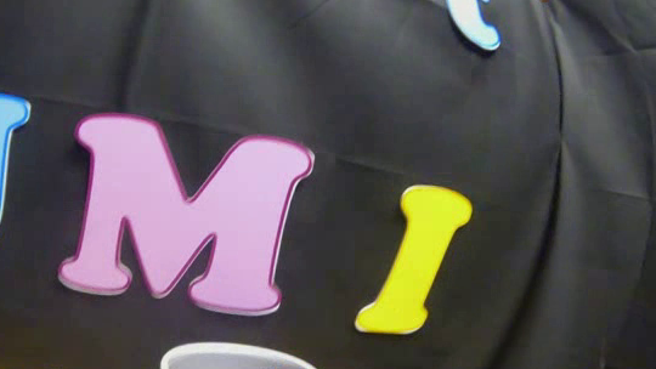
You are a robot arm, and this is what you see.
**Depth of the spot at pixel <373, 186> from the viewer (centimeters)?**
67.3 centimeters

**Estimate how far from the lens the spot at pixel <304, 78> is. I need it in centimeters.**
62.1 centimeters

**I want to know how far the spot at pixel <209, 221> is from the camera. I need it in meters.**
0.574 meters

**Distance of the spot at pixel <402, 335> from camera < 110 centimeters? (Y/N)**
Y

